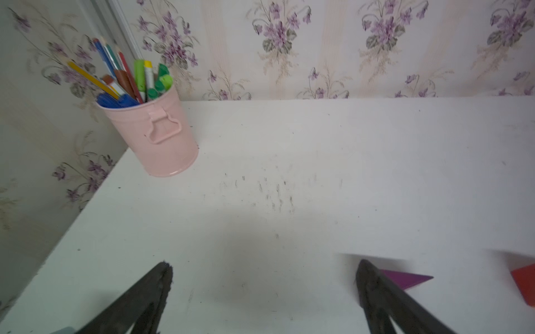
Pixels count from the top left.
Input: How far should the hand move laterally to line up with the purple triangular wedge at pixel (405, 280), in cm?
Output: 12.8 cm to the right, roughly.
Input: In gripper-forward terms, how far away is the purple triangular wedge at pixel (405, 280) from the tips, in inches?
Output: About 1.8 in along the axis.
